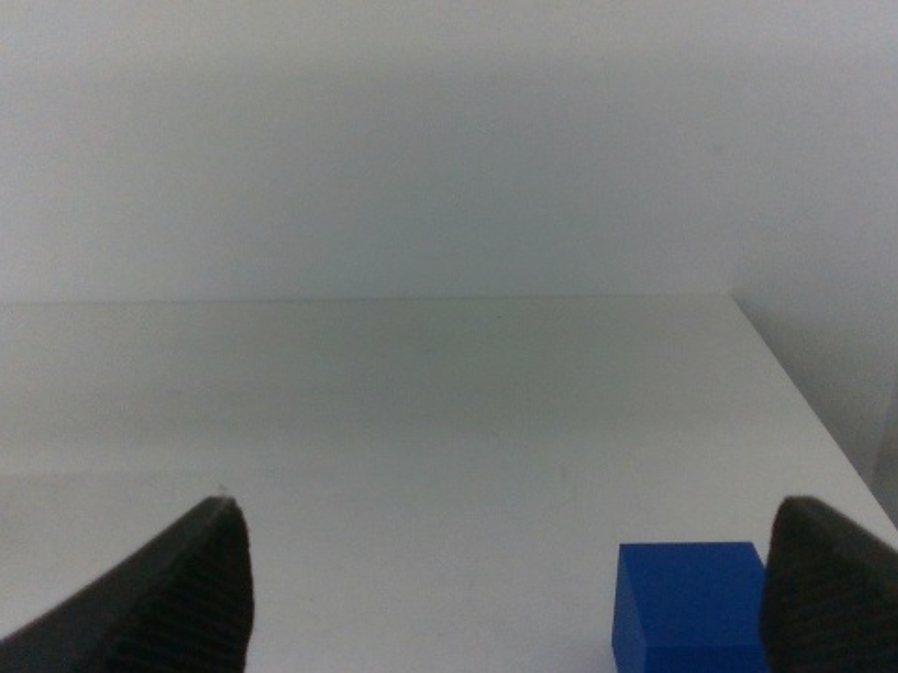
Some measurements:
fingertips → the blue cube near (689, 602) (centimetres): 19
